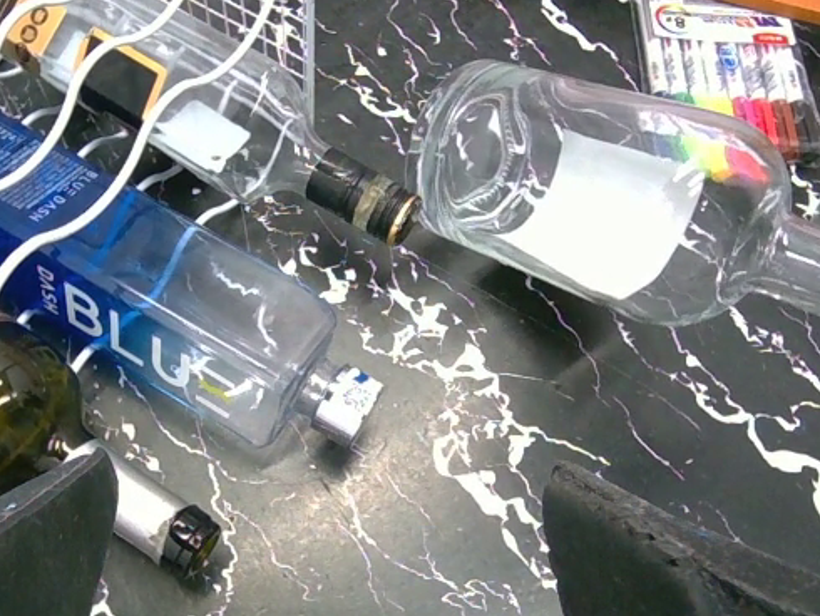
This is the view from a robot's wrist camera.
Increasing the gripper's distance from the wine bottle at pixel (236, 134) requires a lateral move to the right.
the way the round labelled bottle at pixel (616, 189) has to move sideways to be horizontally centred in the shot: left.
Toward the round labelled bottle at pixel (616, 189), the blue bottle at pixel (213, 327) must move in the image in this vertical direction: up.
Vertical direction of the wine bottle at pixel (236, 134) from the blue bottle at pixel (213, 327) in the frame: up
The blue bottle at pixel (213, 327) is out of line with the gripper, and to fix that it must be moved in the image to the right.
